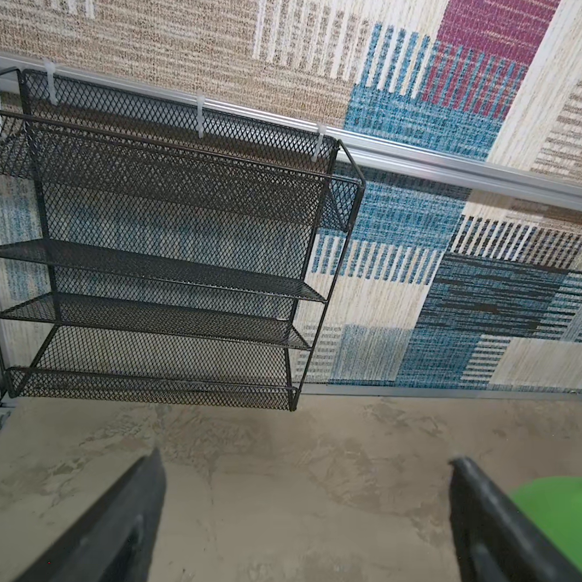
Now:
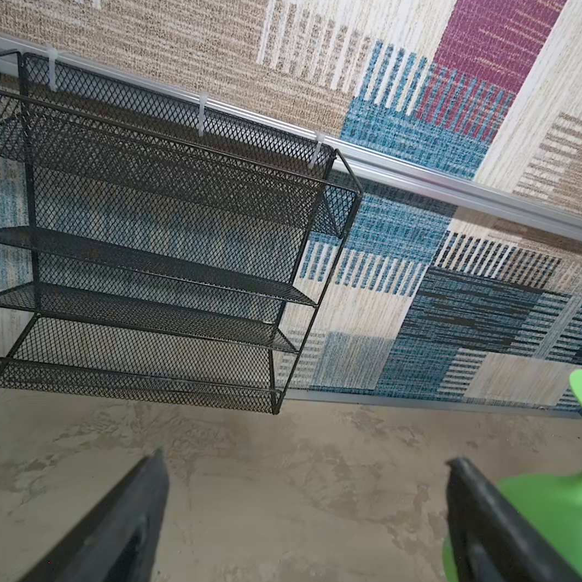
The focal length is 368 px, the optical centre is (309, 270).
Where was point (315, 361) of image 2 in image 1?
[333, 355]
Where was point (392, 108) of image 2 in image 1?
[396, 92]
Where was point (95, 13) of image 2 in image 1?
[90, 23]
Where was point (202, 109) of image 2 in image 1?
[200, 110]
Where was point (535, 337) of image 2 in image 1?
[563, 319]
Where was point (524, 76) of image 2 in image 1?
[537, 46]
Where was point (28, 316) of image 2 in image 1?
[48, 326]
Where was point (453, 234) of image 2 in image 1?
[468, 218]
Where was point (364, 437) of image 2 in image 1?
[385, 429]
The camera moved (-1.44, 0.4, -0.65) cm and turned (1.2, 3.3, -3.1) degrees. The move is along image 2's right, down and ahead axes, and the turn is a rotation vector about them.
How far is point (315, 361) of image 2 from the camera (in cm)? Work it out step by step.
Match in image 1: (333, 355)
Lens distortion: small
Corrected for the turn = (333, 355) rotated by (-1.2, -3.3, 3.1) degrees = (307, 364)
Disparity in x = 307 - 315 = -8 px, too small to triangulate
Depth by eye ~ 64.6 cm
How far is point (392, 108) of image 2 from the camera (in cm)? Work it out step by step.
Match in image 1: (396, 92)
Lens distortion: small, but non-square pixels can throw off triangulation
Depth by eye ~ 46.2 cm
